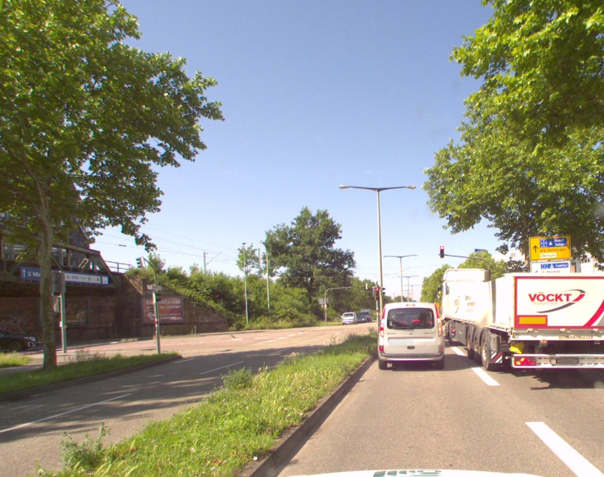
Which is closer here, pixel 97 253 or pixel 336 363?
pixel 336 363

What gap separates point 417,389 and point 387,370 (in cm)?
305

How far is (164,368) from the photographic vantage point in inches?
623

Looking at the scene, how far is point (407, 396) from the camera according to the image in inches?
280

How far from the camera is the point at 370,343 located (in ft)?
53.8

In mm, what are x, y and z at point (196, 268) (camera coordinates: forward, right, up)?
(57509, -12549, -3959)

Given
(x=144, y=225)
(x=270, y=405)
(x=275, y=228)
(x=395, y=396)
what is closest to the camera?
(x=270, y=405)

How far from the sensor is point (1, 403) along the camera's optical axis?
1071cm

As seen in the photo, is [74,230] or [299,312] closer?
[74,230]

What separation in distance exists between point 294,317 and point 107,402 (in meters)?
49.3

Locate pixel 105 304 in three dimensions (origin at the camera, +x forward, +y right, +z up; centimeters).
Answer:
(4718, -1875, -679)

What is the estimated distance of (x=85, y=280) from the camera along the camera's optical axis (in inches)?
1731

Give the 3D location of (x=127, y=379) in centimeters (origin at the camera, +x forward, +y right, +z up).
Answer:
(1322, -489, -410)

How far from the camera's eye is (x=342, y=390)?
760cm

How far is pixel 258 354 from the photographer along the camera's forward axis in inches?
737

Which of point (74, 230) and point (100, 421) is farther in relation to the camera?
point (74, 230)

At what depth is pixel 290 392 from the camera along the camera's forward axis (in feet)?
21.3

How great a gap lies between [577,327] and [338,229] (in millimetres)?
72899

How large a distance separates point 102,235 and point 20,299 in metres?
31.1

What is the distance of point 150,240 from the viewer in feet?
64.2

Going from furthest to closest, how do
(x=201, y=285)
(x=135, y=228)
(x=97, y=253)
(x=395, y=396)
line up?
(x=201, y=285), (x=97, y=253), (x=135, y=228), (x=395, y=396)

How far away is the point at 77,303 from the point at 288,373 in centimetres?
4285

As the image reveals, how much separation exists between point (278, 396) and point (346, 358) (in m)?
4.47
